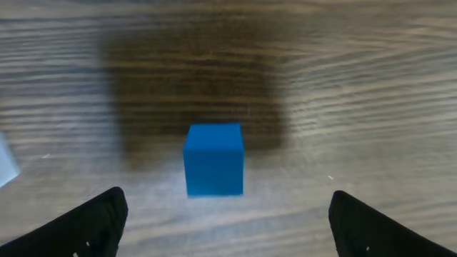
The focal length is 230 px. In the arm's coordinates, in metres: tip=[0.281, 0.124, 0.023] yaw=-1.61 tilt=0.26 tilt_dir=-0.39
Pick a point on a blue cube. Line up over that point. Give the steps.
Blue cube: pixel (213, 150)
Where the gripper would land: (229, 189)
Offset right in the picture: about -0.006 m
Offset up in the picture: about 0.019 m
Picture right, in the arm's axes = (cos(yaw), sin(yaw)) = (cos(-1.61), sin(-1.61)) = (-0.039, -0.999)
Picture up, in the arm's axes = (-sin(yaw), cos(yaw)) = (0.999, -0.039)
Move = offset right * picture right + offset up * picture up = -0.006 * (-0.039, -0.999) + 0.019 * (0.999, -0.039) = (0.019, 0.005) m
Goal = tip + move = (0.281, 0.124) + (0.019, 0.005) = (0.300, 0.129) m
Distance to move = sqrt(0.019^2 + 0.005^2) = 0.01965 m
Lined up before the move (within 0.02 m)? 0.01965 < 0.02, so yes
